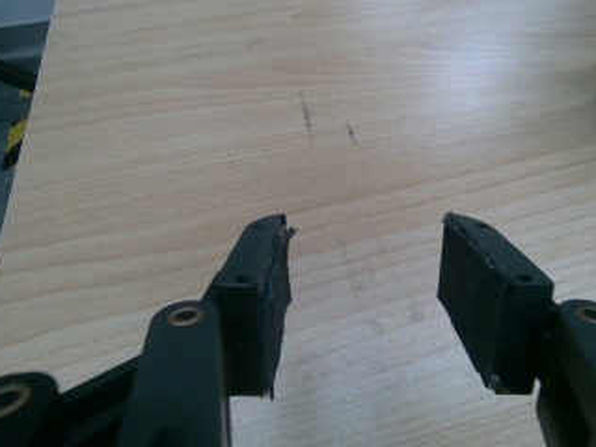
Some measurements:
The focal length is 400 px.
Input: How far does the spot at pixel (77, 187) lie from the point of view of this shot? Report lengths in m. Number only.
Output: 0.20
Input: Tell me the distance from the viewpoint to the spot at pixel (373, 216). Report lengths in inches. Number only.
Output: 7
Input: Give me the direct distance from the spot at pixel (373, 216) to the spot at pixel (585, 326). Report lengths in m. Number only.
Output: 0.12
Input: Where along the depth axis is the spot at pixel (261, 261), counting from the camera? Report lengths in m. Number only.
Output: 0.08
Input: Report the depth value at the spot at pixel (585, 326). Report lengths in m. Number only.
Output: 0.06
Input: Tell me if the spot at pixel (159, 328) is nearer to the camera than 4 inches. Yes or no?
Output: Yes
